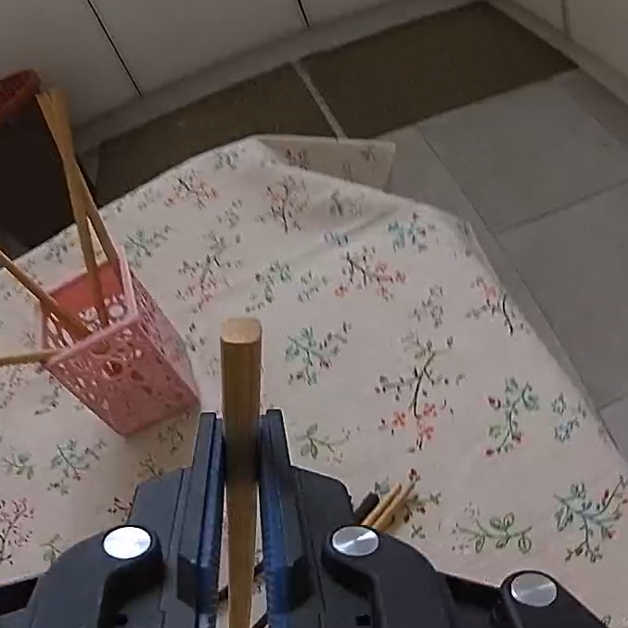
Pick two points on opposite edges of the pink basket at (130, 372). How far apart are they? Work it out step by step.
Real span ≈ 12.1 cm
Opposite edges: (78, 275), (145, 426)
Span in the image = sqrt((145 - 78)^2 + (426 - 275)^2) = 165 px
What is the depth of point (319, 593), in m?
0.07
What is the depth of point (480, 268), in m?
0.40
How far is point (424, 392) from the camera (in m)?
0.35
